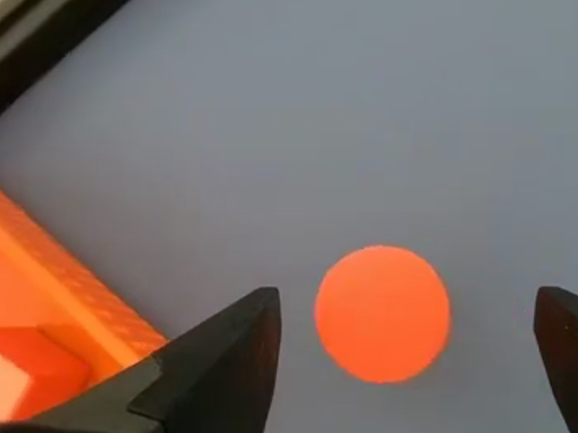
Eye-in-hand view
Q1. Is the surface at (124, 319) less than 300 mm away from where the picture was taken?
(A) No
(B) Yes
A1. B

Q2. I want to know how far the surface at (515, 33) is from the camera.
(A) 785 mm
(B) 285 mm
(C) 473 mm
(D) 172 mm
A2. D

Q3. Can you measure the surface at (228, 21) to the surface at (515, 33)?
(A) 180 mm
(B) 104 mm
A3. B

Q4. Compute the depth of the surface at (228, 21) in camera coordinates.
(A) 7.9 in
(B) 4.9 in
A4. A

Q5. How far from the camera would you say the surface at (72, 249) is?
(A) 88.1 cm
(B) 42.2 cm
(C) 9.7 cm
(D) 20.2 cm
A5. D

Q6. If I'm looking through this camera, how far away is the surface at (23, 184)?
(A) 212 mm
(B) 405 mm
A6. A

